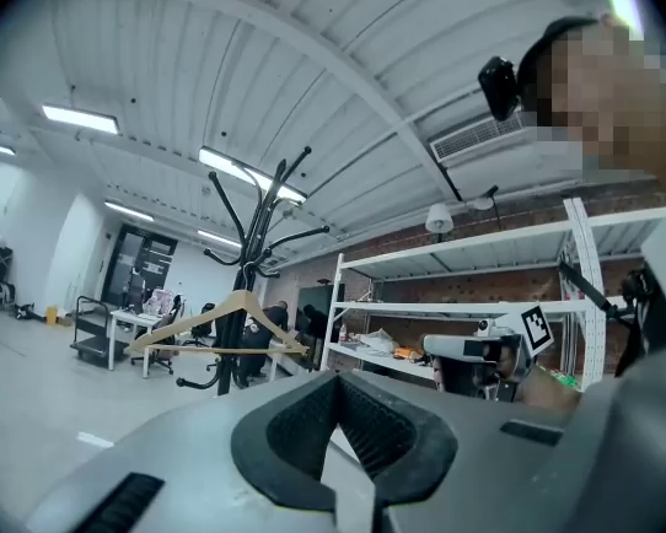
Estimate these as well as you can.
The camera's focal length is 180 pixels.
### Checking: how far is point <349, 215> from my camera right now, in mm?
2923

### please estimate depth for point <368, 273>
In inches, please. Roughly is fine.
85

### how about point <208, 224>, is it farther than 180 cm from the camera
yes

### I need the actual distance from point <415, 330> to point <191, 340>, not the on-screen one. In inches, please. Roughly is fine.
190

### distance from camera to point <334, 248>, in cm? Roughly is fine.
334

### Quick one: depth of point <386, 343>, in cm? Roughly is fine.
159

